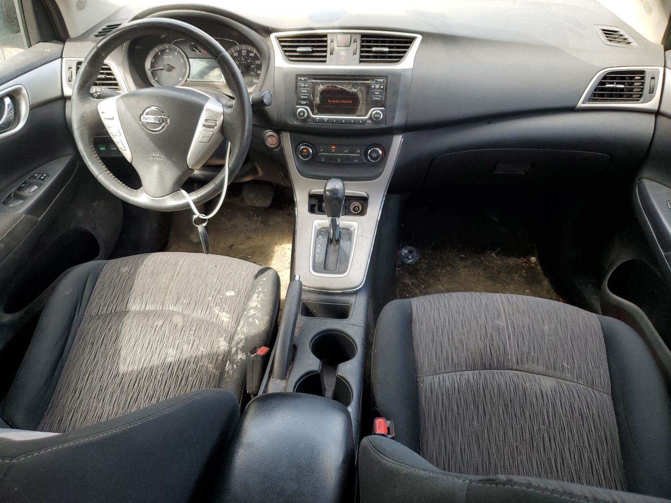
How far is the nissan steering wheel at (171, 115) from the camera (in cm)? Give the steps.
Edge pixels: (160, 18), (161, 211)
Actual size: about 39.7 cm
Size in pixels = sqrt((161 - 160)^2 + (211 - 18)^2) = 193 px
Focal length: about 500 px
Depth = focal length * actual size / size in pixels = 500 * 39.7 / 193 = 102.8 cm
